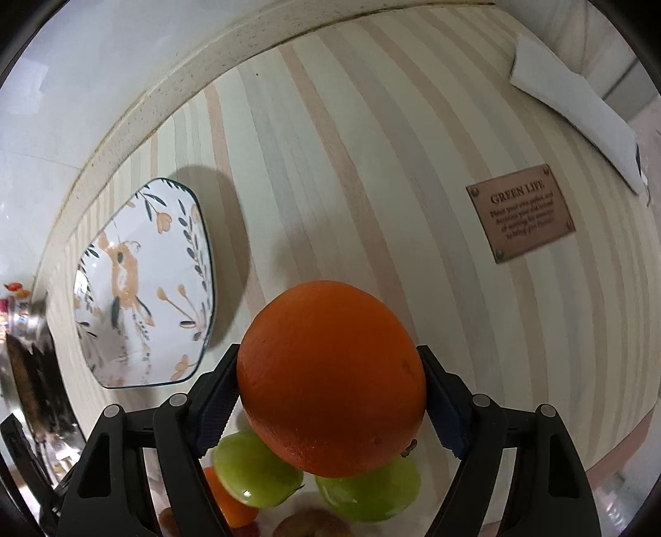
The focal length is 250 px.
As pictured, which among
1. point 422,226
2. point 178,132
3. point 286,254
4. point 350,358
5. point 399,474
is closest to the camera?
point 350,358

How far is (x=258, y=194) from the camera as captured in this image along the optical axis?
0.163 metres

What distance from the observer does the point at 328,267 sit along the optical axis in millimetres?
150

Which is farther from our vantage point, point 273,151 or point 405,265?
point 273,151

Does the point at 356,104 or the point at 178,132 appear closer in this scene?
the point at 356,104

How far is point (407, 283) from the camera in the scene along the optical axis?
0.138 meters

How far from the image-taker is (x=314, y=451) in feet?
0.239

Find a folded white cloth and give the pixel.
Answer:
[574,108]

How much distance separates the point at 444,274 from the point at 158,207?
0.216 meters

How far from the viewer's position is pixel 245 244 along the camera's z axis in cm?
16.5

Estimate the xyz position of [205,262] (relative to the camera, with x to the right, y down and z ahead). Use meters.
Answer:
(-0.077, -0.011, 0.147)

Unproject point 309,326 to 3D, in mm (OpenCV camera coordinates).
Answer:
(-6, 15, 81)

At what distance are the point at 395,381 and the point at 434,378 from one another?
0.058 ft

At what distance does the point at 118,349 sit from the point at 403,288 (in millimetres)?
286

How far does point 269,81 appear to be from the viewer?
164mm

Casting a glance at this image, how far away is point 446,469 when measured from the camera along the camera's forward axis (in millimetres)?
128

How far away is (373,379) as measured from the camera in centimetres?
7.5

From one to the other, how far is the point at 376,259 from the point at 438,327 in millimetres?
53
